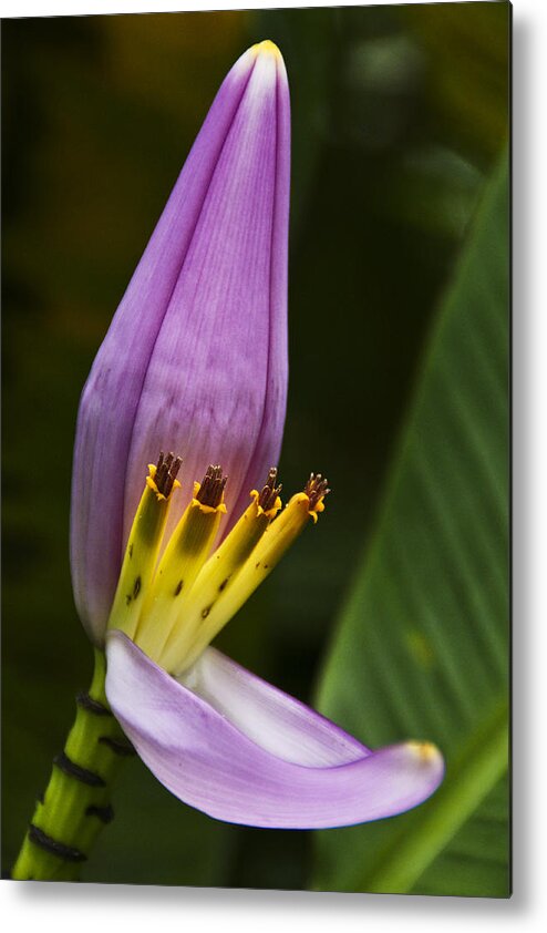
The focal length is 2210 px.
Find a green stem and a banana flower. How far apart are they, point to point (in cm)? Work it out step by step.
Green stem: pixel (76, 791), depth ≈ 59.3 cm
Banana flower: pixel (212, 529), depth ≈ 57.6 cm
Difference across the image ≈ 8.0 cm
Depth difference = 59.3 − 57.6 = 1.7 cm
Total distance = √(difference across the image² + depth difference²) = √(8.0² + 1.7²) = 8.2 cm
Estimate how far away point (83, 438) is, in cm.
59.6
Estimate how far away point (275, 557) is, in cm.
58.7
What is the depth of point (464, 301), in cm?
59.0
